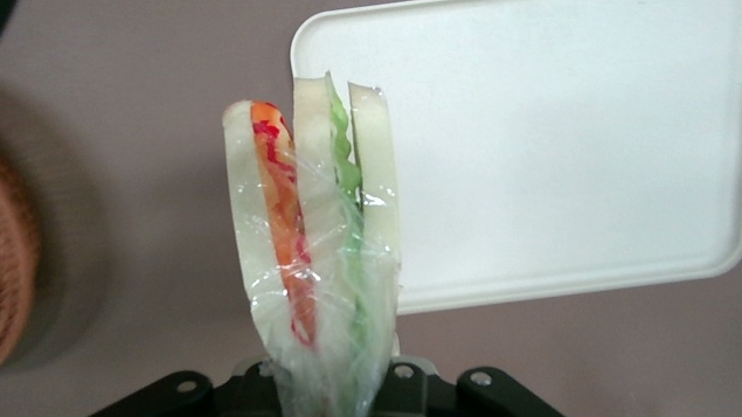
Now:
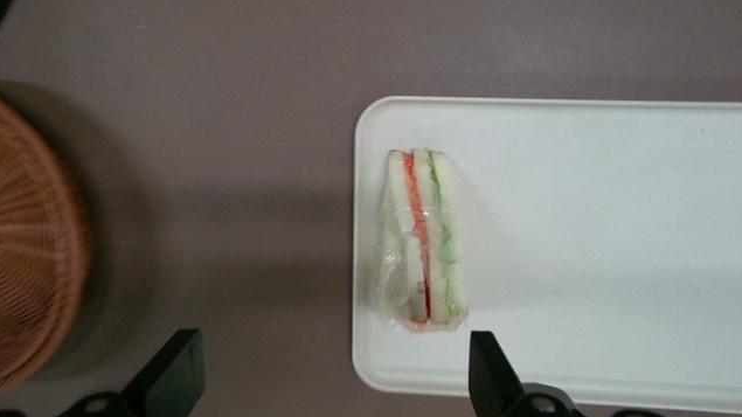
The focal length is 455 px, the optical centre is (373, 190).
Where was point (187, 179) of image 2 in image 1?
[122, 145]
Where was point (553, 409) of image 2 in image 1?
on the gripper
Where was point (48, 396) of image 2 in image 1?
[28, 399]
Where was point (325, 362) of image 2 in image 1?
hidden
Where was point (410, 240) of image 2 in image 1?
moved
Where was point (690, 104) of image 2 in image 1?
out of view
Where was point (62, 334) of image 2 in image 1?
[21, 331]
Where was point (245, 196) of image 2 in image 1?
[189, 152]
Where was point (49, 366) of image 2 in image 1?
[21, 368]
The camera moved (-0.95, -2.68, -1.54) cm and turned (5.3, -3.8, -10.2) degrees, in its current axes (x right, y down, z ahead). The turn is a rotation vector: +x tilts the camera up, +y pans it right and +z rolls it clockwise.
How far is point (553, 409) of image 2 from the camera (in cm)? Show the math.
Same point in image 1: it moves with the camera, so can't triangulate
Depth by eye ≈ 10.1 cm
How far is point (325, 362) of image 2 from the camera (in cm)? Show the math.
Same point in image 1: hidden, so can't triangulate
Depth by eye ≈ 42.4 cm
